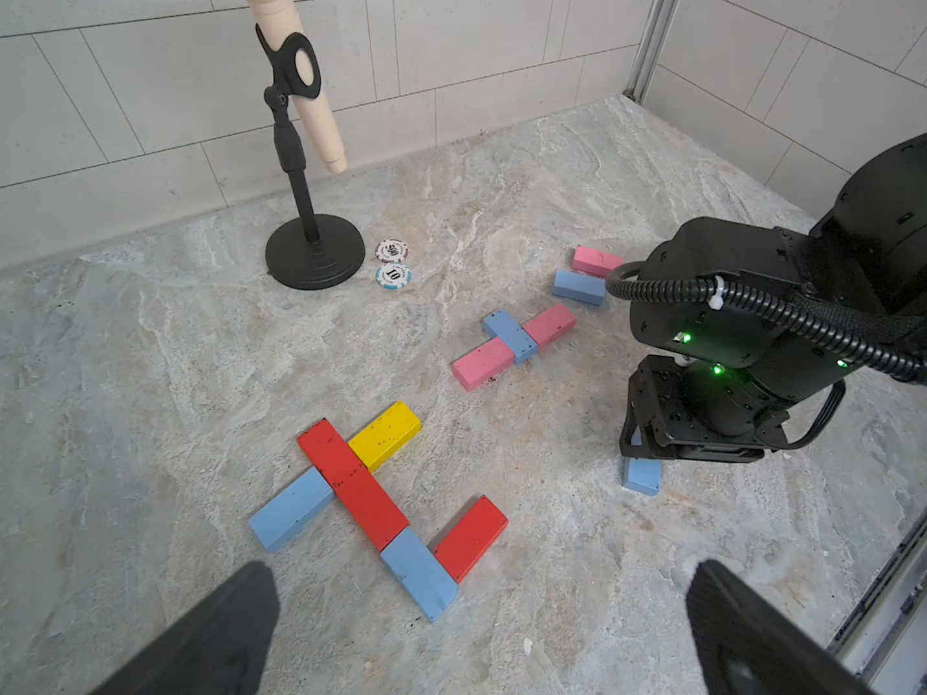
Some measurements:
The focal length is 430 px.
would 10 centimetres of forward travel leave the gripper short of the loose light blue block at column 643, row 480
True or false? True
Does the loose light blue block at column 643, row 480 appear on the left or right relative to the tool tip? Going by the photo, right.
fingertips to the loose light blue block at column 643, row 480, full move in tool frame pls You'd move 14.2 centimetres to the right, 20.1 centimetres down and 22.5 centimetres forward.
